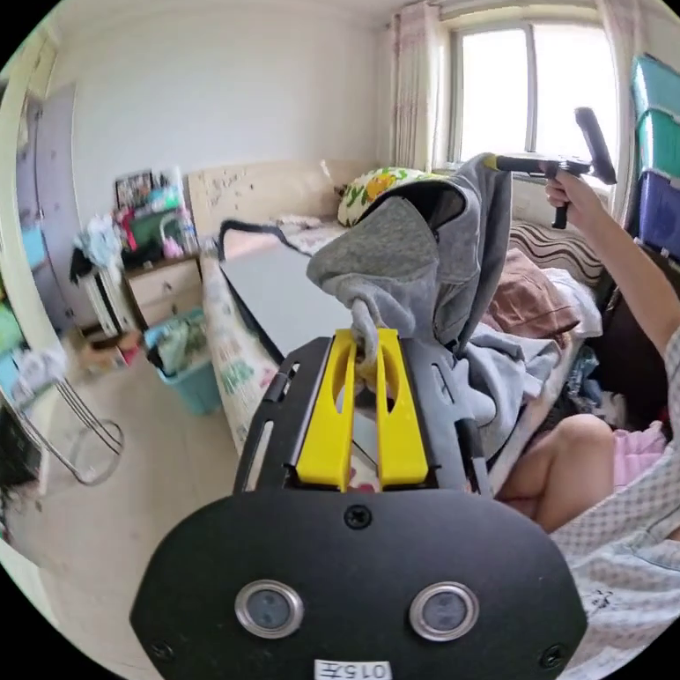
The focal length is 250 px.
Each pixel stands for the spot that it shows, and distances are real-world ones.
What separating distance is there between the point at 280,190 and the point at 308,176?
0.315 metres

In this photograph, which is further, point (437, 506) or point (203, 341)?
point (203, 341)

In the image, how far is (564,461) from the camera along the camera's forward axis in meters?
0.353

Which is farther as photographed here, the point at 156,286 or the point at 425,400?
the point at 156,286

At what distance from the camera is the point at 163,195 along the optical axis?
4.350 feet

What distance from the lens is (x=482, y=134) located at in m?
1.423

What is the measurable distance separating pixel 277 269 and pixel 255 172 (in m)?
1.331

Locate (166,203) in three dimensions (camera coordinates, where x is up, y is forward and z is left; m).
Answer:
(0.915, 1.330, 1.244)

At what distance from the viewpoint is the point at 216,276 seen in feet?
3.915

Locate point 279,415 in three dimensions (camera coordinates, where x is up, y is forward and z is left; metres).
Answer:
(-0.025, 0.080, 0.020)

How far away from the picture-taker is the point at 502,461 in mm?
353

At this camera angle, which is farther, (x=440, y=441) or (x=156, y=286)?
(x=156, y=286)

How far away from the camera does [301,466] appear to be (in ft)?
0.215

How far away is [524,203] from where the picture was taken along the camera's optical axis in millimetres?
1289

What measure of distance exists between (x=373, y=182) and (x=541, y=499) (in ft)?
6.733

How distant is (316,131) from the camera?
6.070 feet

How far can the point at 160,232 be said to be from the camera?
4.551 feet

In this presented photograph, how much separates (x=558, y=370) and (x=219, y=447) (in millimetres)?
1267

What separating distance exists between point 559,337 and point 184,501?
1.464 m

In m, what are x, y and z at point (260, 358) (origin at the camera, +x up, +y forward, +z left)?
(-0.051, 0.643, 0.212)

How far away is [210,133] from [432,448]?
251.2 centimetres

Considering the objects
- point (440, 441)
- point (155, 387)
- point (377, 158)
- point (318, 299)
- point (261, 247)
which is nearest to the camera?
point (440, 441)

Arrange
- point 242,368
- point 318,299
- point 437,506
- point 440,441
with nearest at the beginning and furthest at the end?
point 437,506 < point 440,441 < point 242,368 < point 318,299
